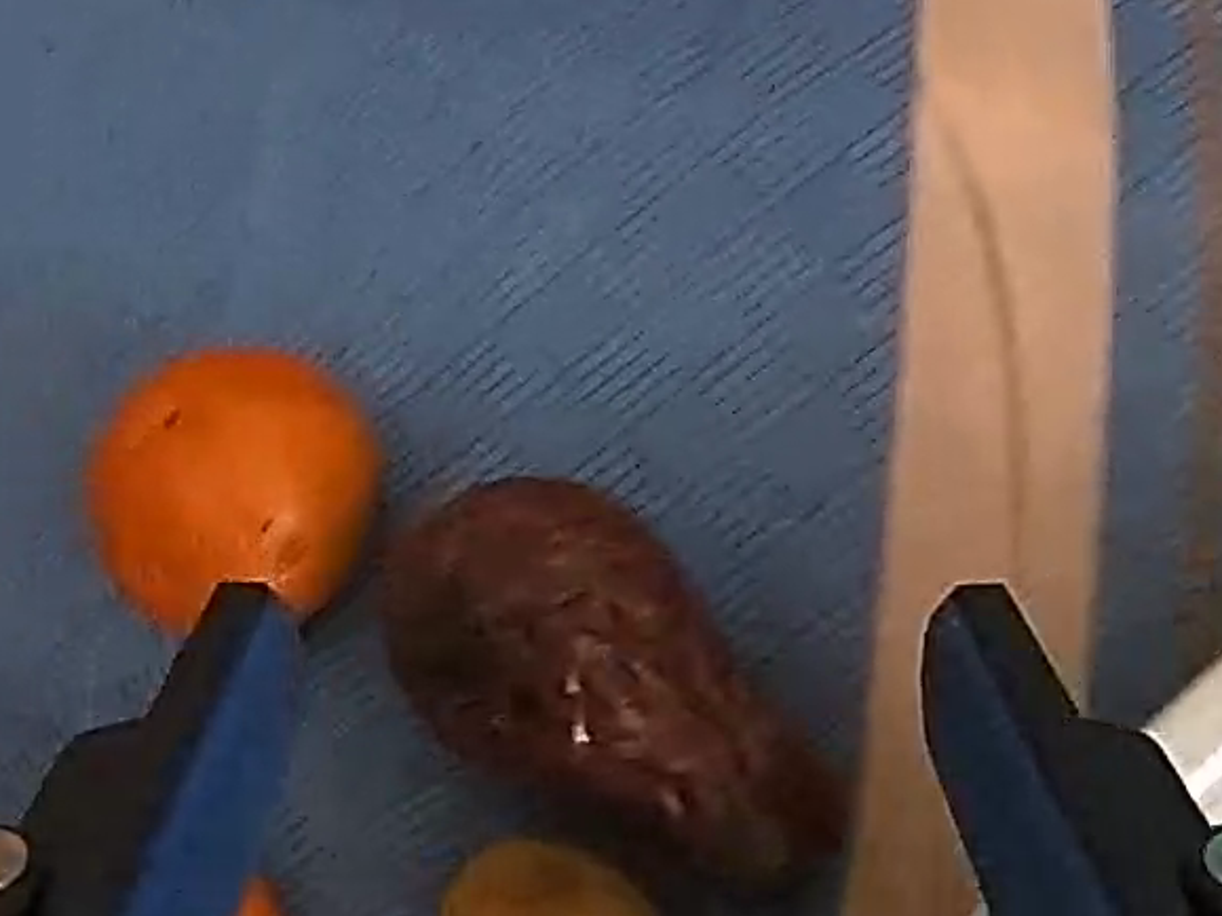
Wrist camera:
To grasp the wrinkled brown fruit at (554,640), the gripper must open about 3cm.
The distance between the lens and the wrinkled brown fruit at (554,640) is 12cm.
